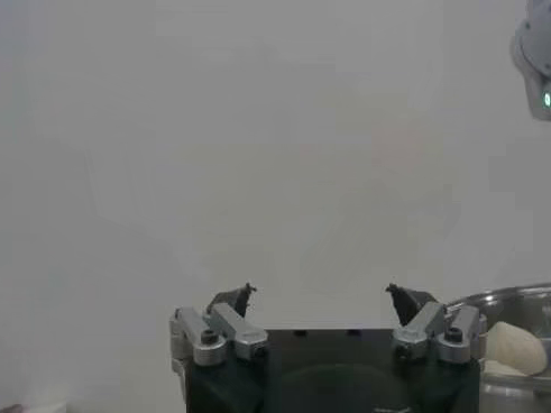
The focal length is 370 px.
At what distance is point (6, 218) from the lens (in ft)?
2.281

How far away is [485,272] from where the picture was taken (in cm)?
64.5

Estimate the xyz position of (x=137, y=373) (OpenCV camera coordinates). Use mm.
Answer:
(-250, 303, 687)

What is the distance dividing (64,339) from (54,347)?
2.3 cm

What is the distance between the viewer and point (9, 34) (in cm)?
68.4

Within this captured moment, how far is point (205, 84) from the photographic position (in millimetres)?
669

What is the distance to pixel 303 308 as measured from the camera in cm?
66.9

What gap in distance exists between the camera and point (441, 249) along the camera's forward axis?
65.1cm

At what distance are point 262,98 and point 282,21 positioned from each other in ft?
0.461

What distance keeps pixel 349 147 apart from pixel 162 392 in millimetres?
560

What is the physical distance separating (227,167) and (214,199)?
0.061 meters

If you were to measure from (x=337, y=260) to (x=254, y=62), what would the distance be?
0.386 metres

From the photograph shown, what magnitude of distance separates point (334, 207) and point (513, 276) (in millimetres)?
351

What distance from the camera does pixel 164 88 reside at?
0.674 m

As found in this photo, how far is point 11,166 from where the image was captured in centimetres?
69.2

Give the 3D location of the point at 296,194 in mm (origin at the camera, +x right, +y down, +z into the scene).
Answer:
(40, -21, 666)

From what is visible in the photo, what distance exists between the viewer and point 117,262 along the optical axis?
0.687 m

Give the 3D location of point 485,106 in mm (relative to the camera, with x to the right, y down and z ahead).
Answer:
(382, -183, 642)
